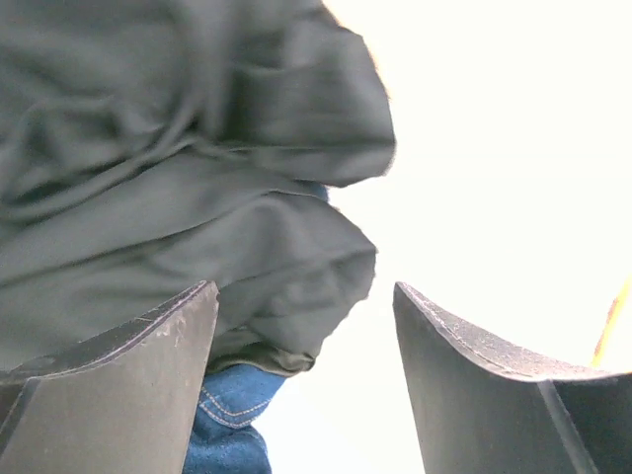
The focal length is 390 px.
range to the navy-blue denim garment at (x=224, y=444) from gripper tips: 14.0 centimeters.
